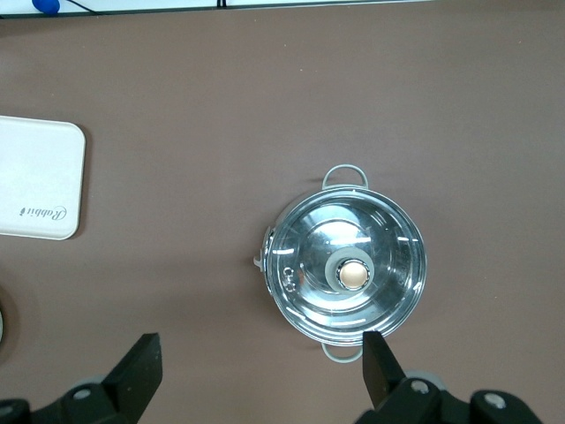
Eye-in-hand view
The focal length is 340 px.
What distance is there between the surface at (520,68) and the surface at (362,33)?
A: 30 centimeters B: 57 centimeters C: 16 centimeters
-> A
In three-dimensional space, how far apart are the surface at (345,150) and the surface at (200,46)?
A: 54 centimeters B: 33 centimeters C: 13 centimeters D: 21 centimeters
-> B
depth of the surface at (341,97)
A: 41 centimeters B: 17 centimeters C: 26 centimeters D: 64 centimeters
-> D
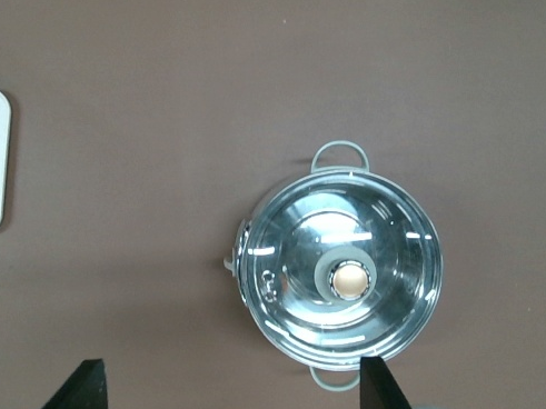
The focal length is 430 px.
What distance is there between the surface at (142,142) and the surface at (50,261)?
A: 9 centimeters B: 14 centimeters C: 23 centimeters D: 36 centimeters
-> C
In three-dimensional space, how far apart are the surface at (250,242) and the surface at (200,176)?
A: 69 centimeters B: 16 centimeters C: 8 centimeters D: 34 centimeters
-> B
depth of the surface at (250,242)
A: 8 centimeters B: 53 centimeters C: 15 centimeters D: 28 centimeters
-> B
